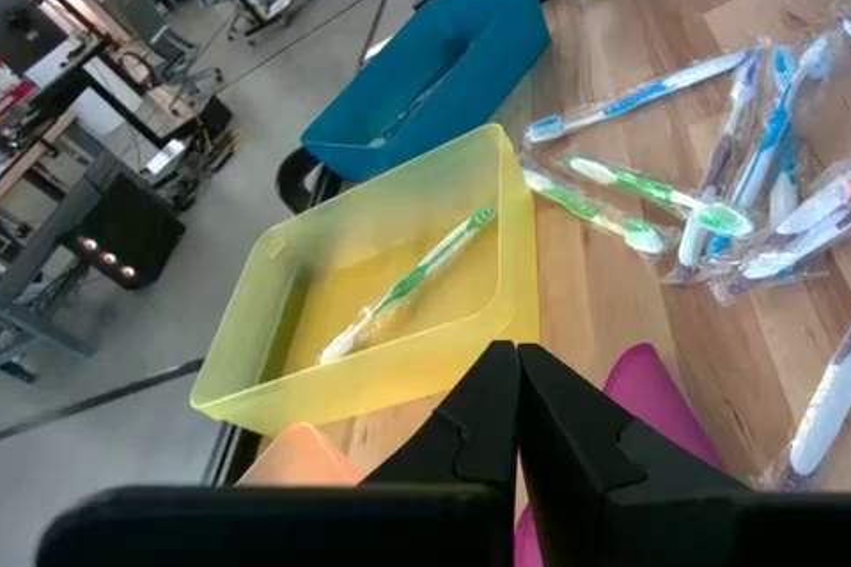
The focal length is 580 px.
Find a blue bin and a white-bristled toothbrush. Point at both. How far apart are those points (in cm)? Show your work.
Blue bin: pixel (463, 68), depth ≈ 56.2 cm
White-bristled toothbrush: pixel (550, 128), depth ≈ 50.5 cm
Offset across the image ≈ 10.7 cm
Depth offset = 56.2 - 50.5 = 5.7 cm
Total distance = sqrt(offset across the image^2 + depth offset^2) = sqrt(10.7^2 + 5.7^2) = 12.1 cm
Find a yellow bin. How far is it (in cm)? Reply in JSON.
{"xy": [330, 257], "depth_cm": 55.2}
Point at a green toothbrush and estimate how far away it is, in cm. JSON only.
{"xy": [468, 229], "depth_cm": 47.7}
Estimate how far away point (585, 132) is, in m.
0.49
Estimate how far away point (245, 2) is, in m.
5.83
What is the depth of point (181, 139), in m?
4.51
